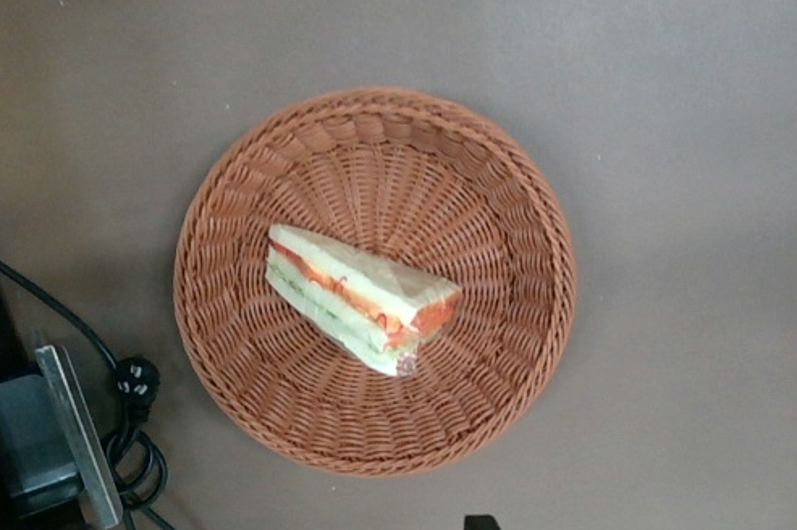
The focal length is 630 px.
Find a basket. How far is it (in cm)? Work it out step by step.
Pixel: (493, 382)
Endpoints: (173, 282), (574, 282)
Apparent size = 574 - 173 = 401 px
Physical size ≈ 29.1 cm
Depth = focal length · physical size / apparent size = 630 · 29.1 / 401 = 45.7 cm
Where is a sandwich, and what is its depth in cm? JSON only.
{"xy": [359, 298], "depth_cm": 41.1}
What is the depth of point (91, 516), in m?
0.551
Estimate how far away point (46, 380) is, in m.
0.439
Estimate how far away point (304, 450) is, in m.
0.496
